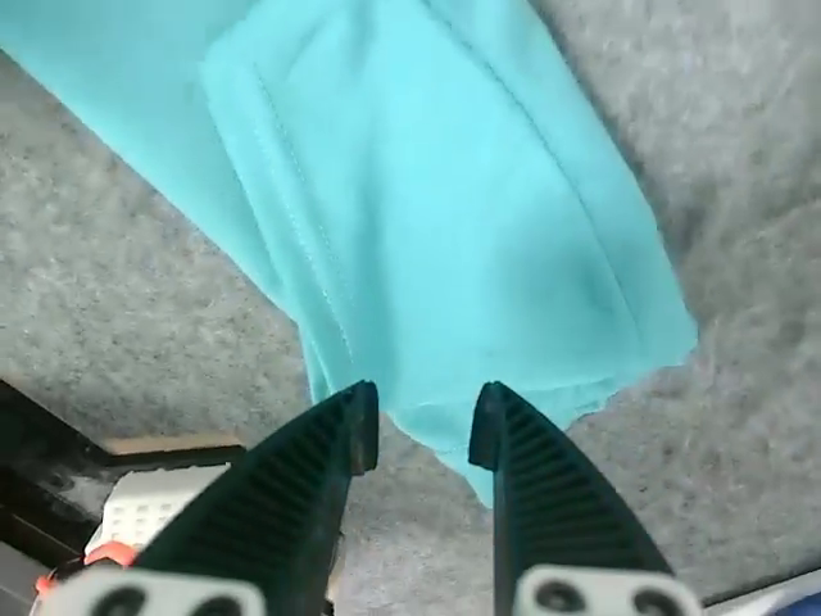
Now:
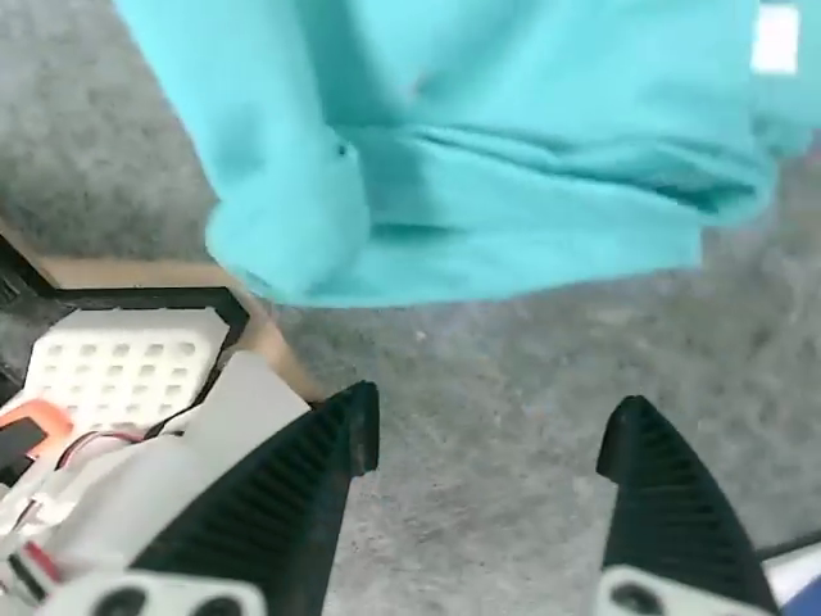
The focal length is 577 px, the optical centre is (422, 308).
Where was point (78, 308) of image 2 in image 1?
[132, 470]
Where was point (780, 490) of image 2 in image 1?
[714, 553]
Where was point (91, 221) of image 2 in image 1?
[131, 414]
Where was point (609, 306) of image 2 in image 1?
hidden
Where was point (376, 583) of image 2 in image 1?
out of view
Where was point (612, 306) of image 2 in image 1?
hidden
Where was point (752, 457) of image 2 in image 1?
[683, 532]
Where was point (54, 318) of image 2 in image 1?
[115, 479]
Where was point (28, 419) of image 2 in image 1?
[108, 557]
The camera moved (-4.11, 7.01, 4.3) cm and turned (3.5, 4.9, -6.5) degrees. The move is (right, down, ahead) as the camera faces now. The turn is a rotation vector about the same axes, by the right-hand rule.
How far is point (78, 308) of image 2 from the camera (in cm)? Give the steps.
Match in image 1: (132, 470)
Lens distortion: small
Without the rotation = (132, 470) rotated by (-3.5, -4.9, 6.5) degrees = (41, 479)
Disparity in y = 479 - 308 = 171 px
Pixels from centre = 479 - 308 = 171 px
Depth = (focal length · move down - pixels from centre · move ahead) / disparity = (577 · 7.01 - 171 · 4.3) / 171 = (4044.77 - 735.3) / 171 = 3309.47 / 171 = 19.4 cm
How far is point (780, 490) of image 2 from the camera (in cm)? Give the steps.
Match in image 1: (714, 553)
Lens distortion: small
Without the rotation = (714, 553) rotated by (-3.5, -4.9, 6.5) degrees = (631, 615)
Disparity in x = 631 - 780 = -149 px
Pixels from centre = 631 - 422 = 209 px
Depth = (focal length · move right - pixels from centre · move ahead) / disparity = (577 · (-4.11) - 209 · 4.3) / (-149) = (-2371.47 - 898.7) / (-149) = -3270.17 / (-149) = 21.9 cm
